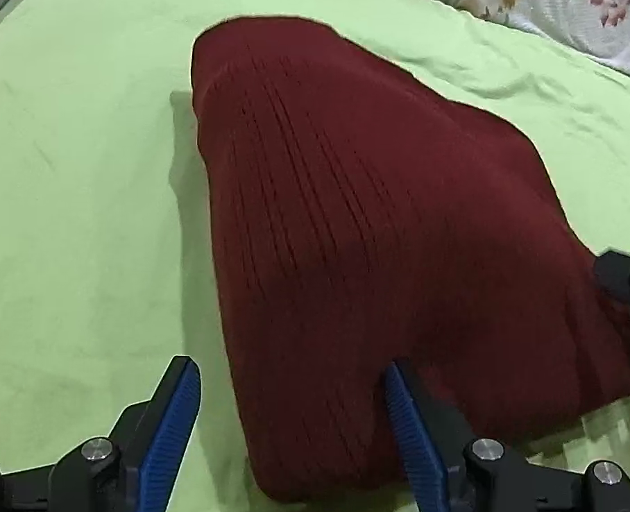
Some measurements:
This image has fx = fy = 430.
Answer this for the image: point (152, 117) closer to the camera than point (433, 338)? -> no
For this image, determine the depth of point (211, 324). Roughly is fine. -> roughly 186 millimeters
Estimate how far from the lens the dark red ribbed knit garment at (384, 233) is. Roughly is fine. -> roughly 143 millimeters
